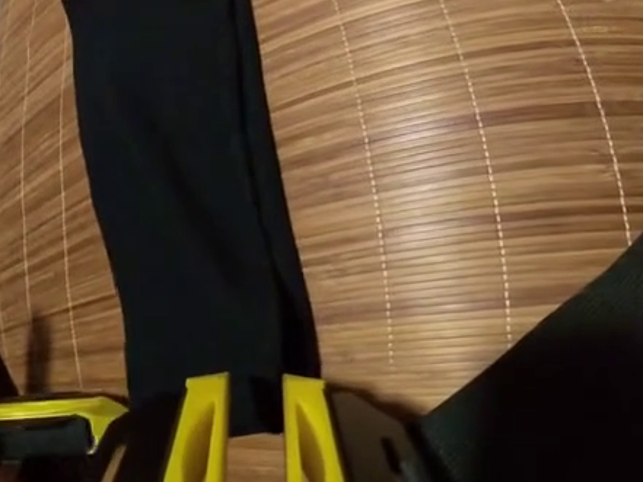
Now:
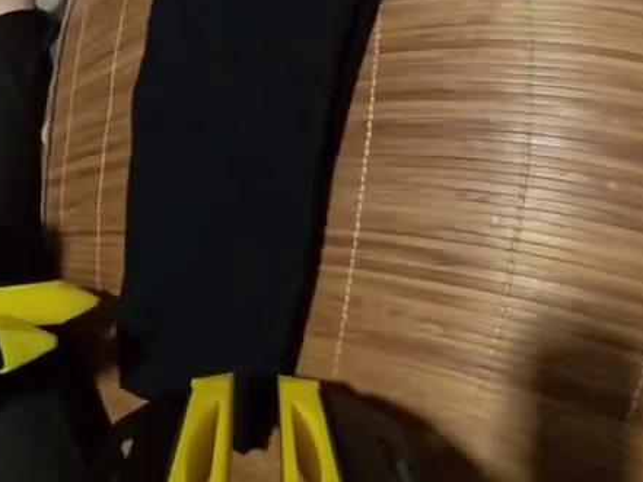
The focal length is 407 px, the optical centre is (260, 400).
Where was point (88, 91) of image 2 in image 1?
[5, 215]
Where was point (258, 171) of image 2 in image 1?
[129, 247]
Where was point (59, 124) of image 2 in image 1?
out of view
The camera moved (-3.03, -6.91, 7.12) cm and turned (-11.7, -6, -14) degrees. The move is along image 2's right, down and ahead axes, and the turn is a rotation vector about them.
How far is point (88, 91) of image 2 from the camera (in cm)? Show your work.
Match in image 1: (5, 215)
Lens distortion: too large to triangulate
Depth by eye ≈ 26.4 cm
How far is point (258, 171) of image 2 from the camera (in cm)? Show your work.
Match in image 1: (129, 247)
Lens distortion: too large to triangulate
Depth by eye ≈ 17.8 cm
